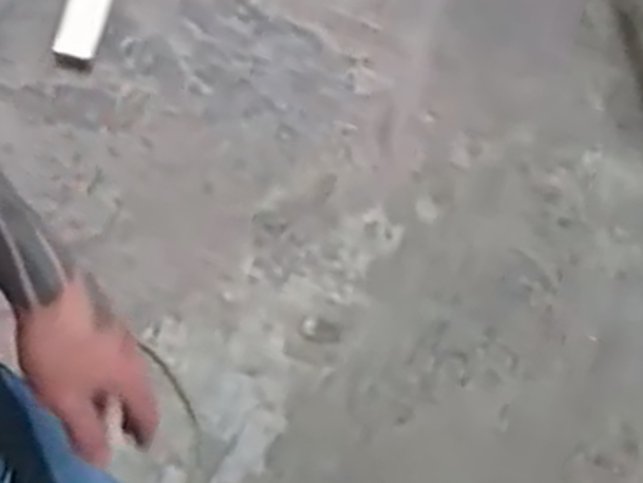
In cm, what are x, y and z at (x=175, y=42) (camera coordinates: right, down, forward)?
(-20.9, -28.3, 164.9)

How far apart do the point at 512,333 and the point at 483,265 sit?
0.10m

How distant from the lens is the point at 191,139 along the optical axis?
62.13 inches

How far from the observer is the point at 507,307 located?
159.5cm

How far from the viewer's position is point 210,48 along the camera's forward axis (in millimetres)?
1638

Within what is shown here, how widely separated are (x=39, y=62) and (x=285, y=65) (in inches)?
13.53

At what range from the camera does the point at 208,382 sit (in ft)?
4.86

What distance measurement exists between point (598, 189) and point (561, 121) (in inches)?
4.38

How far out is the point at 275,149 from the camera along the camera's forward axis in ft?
5.32

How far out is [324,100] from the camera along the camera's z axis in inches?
64.49

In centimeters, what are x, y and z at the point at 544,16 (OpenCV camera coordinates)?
(33.7, -34.0, 176.1)

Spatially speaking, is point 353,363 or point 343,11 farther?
point 343,11

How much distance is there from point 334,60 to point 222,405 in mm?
528

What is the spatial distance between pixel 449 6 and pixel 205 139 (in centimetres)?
43.7

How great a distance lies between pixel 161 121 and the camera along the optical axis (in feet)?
5.17

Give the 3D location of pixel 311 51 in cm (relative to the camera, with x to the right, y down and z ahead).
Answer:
(-1.4, -27.2, 166.2)

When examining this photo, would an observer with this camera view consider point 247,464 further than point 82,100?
No

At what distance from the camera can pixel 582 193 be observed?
1647mm

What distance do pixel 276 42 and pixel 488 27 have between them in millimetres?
320

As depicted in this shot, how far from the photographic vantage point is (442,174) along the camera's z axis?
5.390 ft
